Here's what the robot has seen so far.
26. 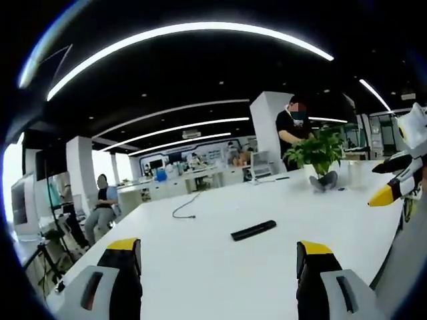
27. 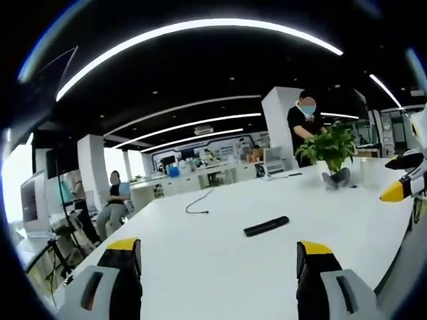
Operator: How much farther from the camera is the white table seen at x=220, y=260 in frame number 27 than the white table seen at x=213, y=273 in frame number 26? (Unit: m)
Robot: 0.044 meters
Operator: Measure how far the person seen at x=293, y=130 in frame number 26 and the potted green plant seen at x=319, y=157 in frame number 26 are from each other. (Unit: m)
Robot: About 0.957 meters
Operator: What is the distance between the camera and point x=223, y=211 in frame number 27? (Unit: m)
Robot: About 0.638 meters
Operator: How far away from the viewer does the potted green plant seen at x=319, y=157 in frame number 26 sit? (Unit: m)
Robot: About 0.612 meters
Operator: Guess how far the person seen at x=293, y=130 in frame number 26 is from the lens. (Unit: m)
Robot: About 1.421 meters
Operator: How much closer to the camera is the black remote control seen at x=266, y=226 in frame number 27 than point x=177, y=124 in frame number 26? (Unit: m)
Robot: 4.256 meters
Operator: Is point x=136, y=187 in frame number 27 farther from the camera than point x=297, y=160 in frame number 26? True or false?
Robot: True
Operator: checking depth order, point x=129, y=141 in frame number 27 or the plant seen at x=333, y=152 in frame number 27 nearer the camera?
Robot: The plant seen at x=333, y=152 in frame number 27
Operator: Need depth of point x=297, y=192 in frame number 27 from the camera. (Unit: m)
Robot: About 0.636 meters
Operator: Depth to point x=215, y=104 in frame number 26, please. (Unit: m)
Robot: About 3.788 meters
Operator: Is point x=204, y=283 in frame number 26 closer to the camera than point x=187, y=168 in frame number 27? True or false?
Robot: True
